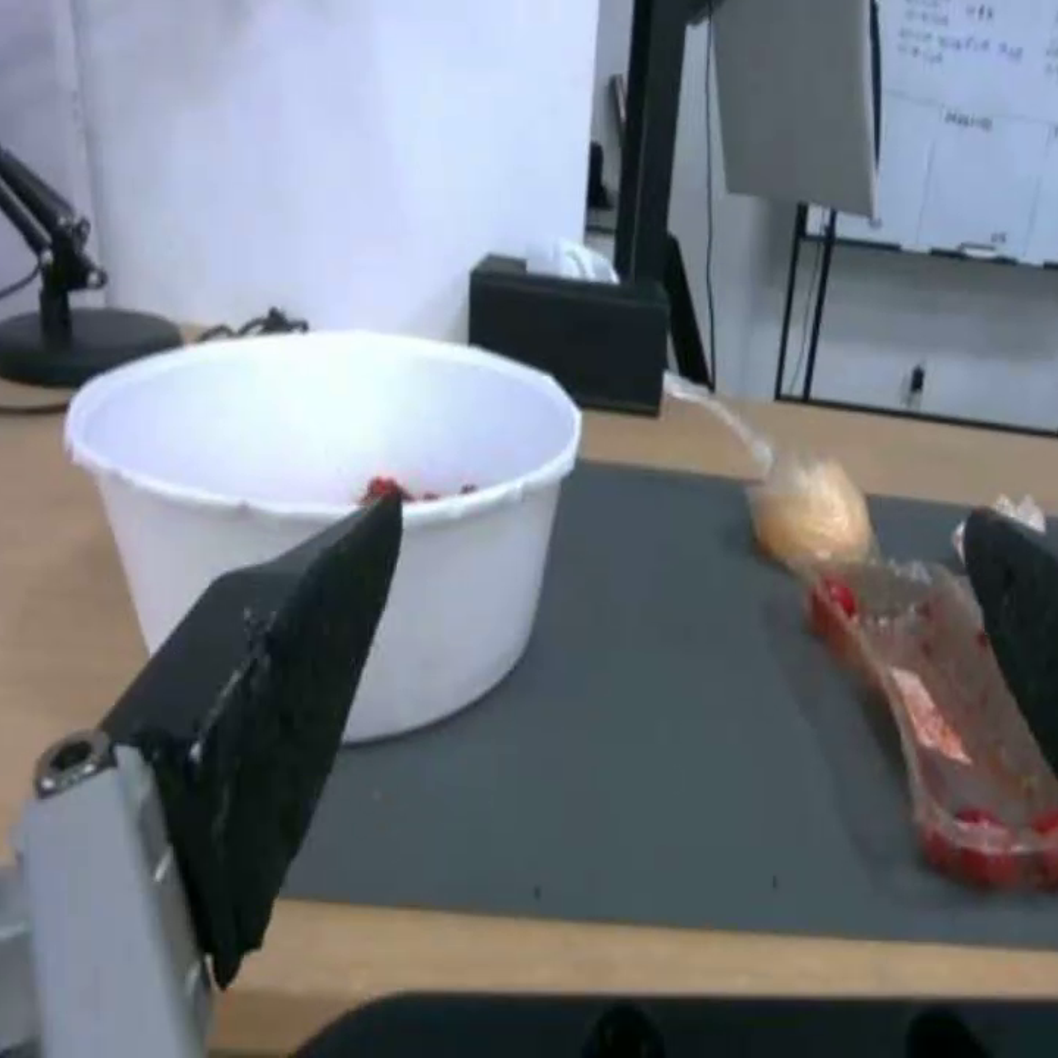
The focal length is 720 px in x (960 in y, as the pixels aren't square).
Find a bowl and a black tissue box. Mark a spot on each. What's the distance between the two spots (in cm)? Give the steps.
Bowl: at (222, 450), depth ≈ 40.4 cm
Black tissue box: at (585, 332), depth ≈ 72.6 cm
Offset across the image ≈ 22.0 cm
Depth offset = 72.6 - 40.4 = 32.2 cm
Distance = √(offset across the image² + depth offset²) = √(22.0² + 32.2²) = 39.0 cm
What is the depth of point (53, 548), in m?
0.414
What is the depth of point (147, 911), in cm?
6.2
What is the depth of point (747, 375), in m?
3.232
